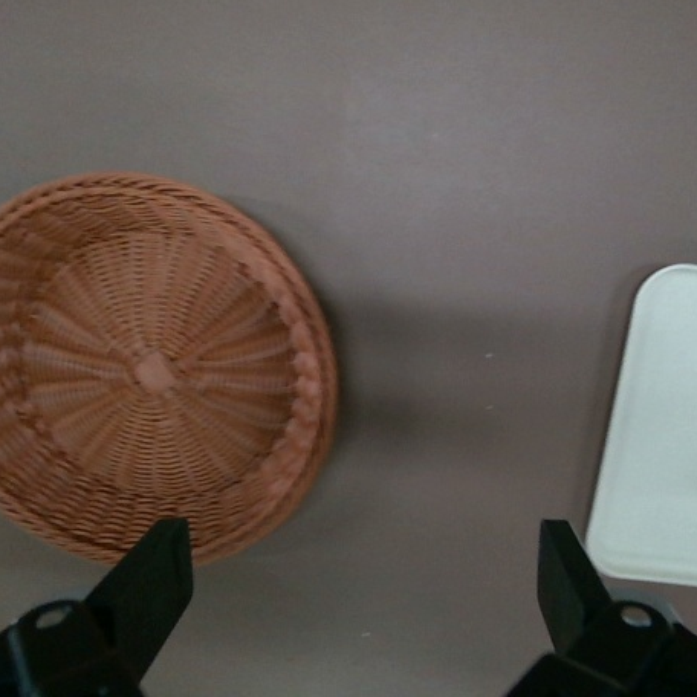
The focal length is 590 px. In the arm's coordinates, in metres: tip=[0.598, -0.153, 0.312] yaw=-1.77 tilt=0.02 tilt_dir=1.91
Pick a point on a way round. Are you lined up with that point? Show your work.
Way round: pixel (133, 366)
Spot straight below the gripper: (403, 335)
Error right in the picture: about -0.210 m
Error up in the picture: about -0.020 m
Picture right, in the arm's axes = (cos(yaw), sin(yaw)) = (cos(-1.77), sin(-1.77)) = (-0.198, -0.980)
Picture up, in the arm's axes = (-sin(yaw), cos(yaw)) = (0.980, -0.198)
Move = error right * picture right + error up * picture up = -0.210 * (-0.198, -0.980) + (-0.020) * (0.980, -0.198) = (0.022, 0.210) m
New position = tip + move = (0.598, -0.153) + (0.022, 0.210) = (0.620, 0.057) m
Length of the move = sqrt(0.022^2 + 0.210^2) = 0.211 m
Lined up (within 0.02 m)? 0.211 >= 0.02, so no
